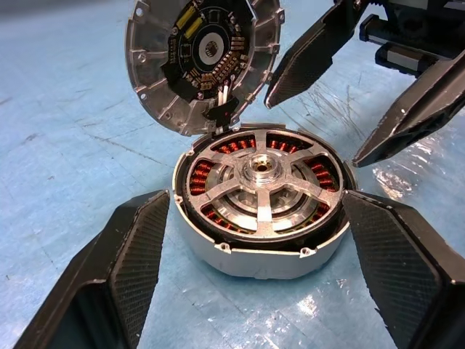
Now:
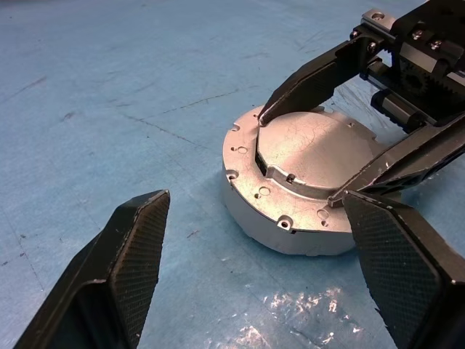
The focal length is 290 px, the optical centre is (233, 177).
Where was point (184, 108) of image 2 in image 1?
[153, 125]
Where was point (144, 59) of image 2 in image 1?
[115, 76]
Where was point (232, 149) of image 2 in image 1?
moved
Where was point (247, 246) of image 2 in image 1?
[211, 274]
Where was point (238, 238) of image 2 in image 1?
[202, 265]
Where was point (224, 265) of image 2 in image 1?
[185, 297]
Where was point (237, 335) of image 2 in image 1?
out of view
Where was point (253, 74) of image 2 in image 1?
hidden
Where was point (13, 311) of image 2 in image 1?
out of view
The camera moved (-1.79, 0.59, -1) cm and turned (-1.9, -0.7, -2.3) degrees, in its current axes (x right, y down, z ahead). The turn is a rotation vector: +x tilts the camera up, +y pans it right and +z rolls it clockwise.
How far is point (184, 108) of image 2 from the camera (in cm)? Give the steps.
Match in image 1: (153, 125)
Lens distortion: small
Without the rotation = (153, 125) rotated by (1.9, 0.7, 2.3) degrees = (159, 112)
Shift in x = 159 - 184 = -25 px
Pixels from centre = 159 - 233 = -74 px
Depth = (focal length * move right - pixels from centre * move ahead) / shift = (290 * (-1.79) - (-74) * (-1)) / (-25) = (-519.1 - 74) / (-25) = -593.1 / (-25) = 23.7 cm
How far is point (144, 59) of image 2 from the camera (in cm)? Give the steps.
Match in image 1: (115, 76)
Lens distortion: small
Without the rotation = (115, 76) rotated by (1.9, 0.7, 2.3) degrees = (122, 61)
Shift in x = 122 - 144 = -22 px
Pixels from centre = 122 - 233 = -111 px
Depth = (focal length * move right - pixels from centre * move ahead) / shift = (290 * (-1.79) - (-111) * (-1)) / (-22) = (-519.1 - 111) / (-22) = -630.1 / (-22) = 28.6 cm
